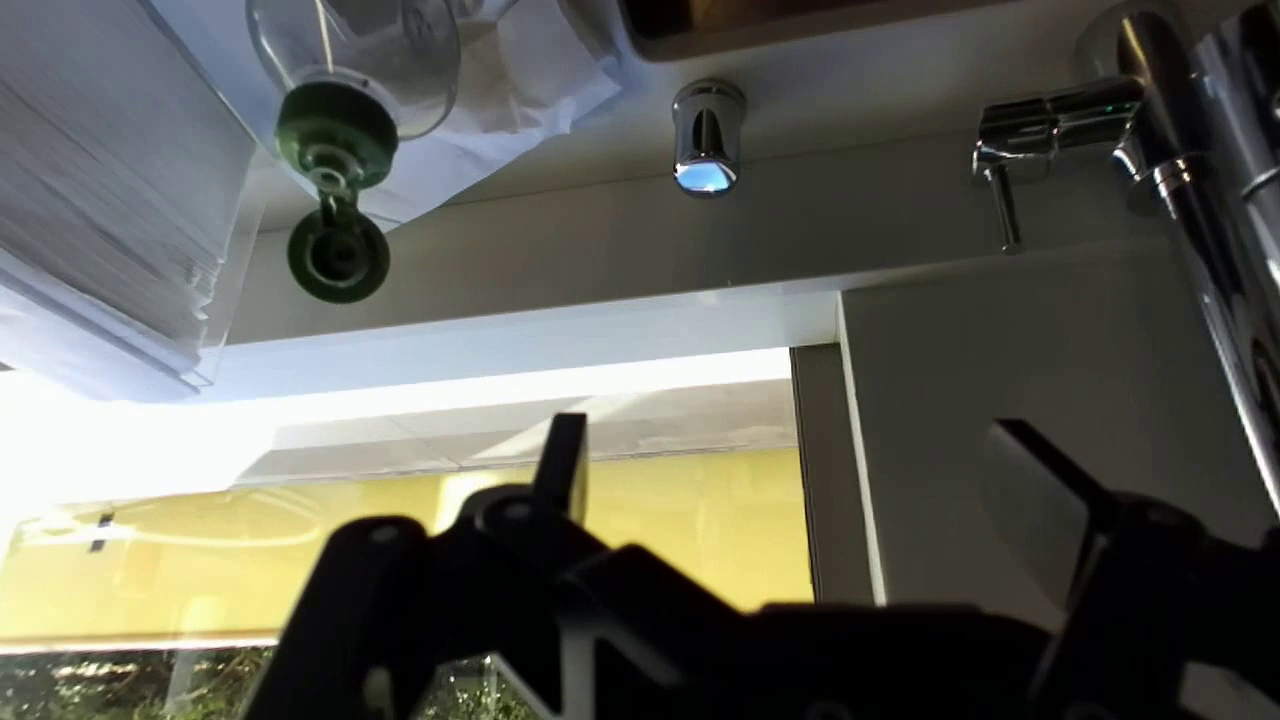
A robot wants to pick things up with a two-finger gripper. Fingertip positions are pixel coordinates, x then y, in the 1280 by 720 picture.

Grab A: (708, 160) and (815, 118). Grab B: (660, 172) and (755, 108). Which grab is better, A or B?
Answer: B

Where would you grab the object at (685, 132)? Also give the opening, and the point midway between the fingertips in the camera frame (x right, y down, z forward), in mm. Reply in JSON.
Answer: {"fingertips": [[668, 159], [746, 121]], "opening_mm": 57, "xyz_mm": [38, -138, 458]}

